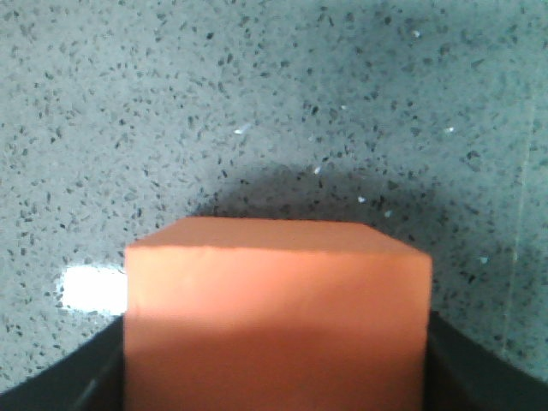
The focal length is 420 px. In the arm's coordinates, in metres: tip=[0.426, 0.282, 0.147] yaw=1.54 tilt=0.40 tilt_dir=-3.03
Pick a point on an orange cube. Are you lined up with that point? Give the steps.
Orange cube: at (253, 314)
Going straight down, the gripper lands at: (282, 311)
Gap right in the picture ≈ -0.003 m
Gap up in the picture ≈ 0.009 m
Picture right, in the arm's axes = (cos(yaw), sin(yaw)) = (cos(1.54), sin(1.54)) = (0.031, 1.000)
Picture up, in the arm's axes = (-sin(yaw), cos(yaw)) = (-1.000, 0.031)
Move = gap right × picture right + gap up × picture up = -0.003 × (0.031, 1.000) + 0.009 × (-1.000, 0.031) = (-0.009, -0.003) m
Target = tip + move = (0.426, 0.282) + (-0.009, -0.003) = (0.417, 0.279) m
Length of the move = √((-0.009)² + (-0.003)²) = 0.009 m
Lined up (within 0.02 m)? 0.009 < 0.02, so yes
